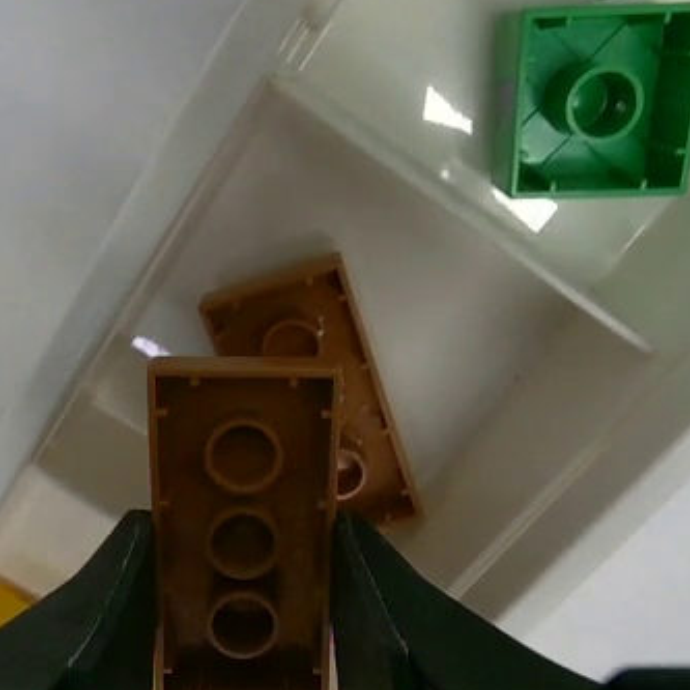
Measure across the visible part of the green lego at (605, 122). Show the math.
Actual span ≈ 3.2 cm
Endpoints: (605, 7), (605, 195)
Span in the image = 195 - 7 = 188 px
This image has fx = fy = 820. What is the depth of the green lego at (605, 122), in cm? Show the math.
Depth = focal length * actual span / span in the image = 820 * 3.2 / 188 = 14.0 cm
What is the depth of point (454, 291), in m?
0.18
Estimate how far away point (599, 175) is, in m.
0.15
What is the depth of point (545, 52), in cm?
14.6
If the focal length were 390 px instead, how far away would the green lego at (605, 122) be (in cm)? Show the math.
Depth = focal length * actual span / span in the image = 390 * 3.2 / 188 = 6.6 cm
